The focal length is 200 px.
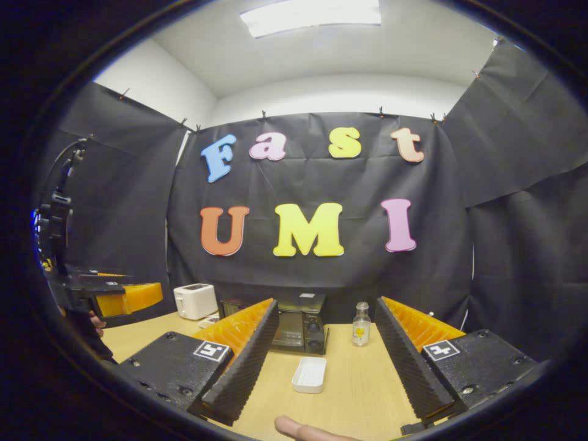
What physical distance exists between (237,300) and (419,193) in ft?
3.448

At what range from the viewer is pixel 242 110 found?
1.745m

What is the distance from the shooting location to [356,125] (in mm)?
1113

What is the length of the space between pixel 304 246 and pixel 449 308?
2.952 ft

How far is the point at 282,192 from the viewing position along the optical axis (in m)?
1.086

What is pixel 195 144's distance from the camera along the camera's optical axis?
49.33 inches

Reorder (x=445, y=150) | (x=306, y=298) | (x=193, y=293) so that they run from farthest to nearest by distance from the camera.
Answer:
(x=445, y=150) > (x=193, y=293) > (x=306, y=298)

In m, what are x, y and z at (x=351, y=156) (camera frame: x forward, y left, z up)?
(1.058, -0.327, 0.428)

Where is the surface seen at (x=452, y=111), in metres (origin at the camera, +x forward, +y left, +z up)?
(0.819, -1.062, 0.906)

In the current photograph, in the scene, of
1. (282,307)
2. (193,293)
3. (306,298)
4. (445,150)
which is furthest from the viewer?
(445,150)

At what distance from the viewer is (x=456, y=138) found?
851 millimetres

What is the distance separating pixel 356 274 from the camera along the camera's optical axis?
0.888 m

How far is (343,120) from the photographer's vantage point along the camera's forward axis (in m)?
1.139

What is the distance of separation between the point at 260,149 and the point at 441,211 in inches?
45.71

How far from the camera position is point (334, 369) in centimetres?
39.5

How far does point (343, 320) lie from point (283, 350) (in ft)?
1.456

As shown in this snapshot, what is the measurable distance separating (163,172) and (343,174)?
1.108 meters

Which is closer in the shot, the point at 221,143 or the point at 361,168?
the point at 361,168

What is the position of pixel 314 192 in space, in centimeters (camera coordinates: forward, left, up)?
(105.1, -10.9, 17.1)

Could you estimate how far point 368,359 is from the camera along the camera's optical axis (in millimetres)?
425

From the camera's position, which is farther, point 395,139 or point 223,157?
point 223,157

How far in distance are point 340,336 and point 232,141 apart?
1384mm

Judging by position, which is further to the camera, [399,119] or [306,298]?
[399,119]
